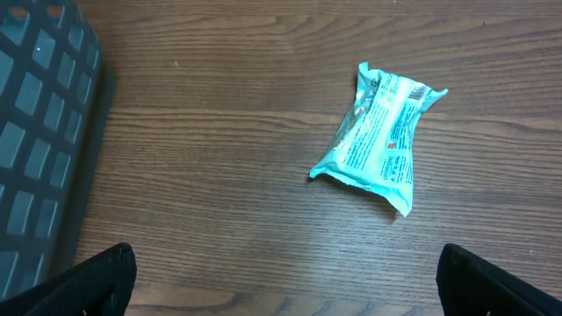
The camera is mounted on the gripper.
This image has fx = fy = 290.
TCP lateral offset to the teal packet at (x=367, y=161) ... 2.6 inches to the right
distance from fingertips to the grey plastic basket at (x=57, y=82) ... 8.4 inches
forward gap from the fingertips along the approach axis to the teal packet ... 5.0 inches
